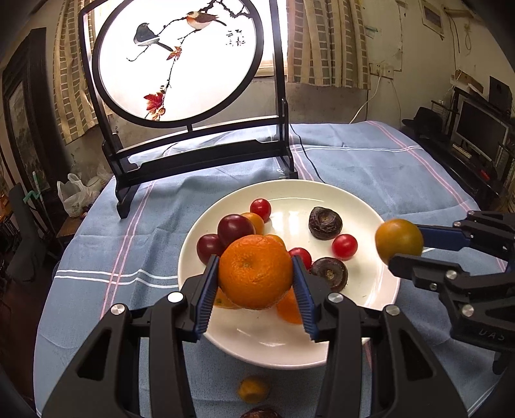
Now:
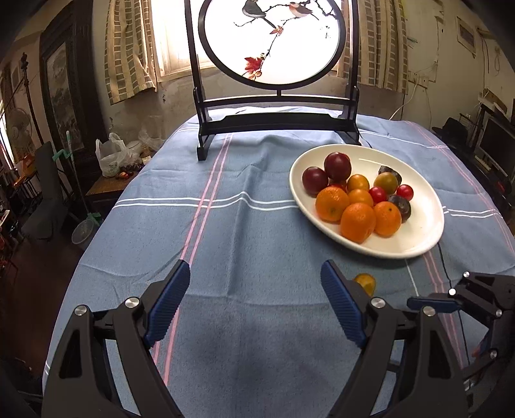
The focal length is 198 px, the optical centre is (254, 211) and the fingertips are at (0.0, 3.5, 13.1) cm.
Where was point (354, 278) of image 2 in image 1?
[240, 383]
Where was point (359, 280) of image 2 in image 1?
[242, 388]
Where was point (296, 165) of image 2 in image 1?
[197, 226]
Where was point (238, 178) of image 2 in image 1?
[144, 246]
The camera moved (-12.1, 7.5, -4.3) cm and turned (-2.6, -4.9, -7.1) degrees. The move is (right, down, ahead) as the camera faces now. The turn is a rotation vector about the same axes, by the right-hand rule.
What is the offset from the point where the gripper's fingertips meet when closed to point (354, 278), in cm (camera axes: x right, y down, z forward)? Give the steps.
In image 1: (240, 383)
Lens distortion: too large to triangulate
Depth ≈ 17.7 cm
Right of the camera ≈ 10.3 cm
Down from the camera ≈ 6.9 cm
Offset = (right, down, depth) - fingertips = (10.3, 6.9, 17.7) - (0.0, 3.5, 13.1) = (10.3, 3.4, 4.6) cm
Between the fingers? no
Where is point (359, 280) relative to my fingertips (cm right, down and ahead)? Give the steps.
In image 1: (242, 388)
Lens distortion: too large to triangulate
Depth ≈ 16.8 cm
Right of the camera ≈ 10.4 cm
Down from the camera ≈ 6.8 cm
Offset = (right, down, depth) - fingertips = (10.4, 6.8, 16.8) - (0.0, 3.5, 13.1) = (10.4, 3.3, 3.7) cm
Between the fingers? no
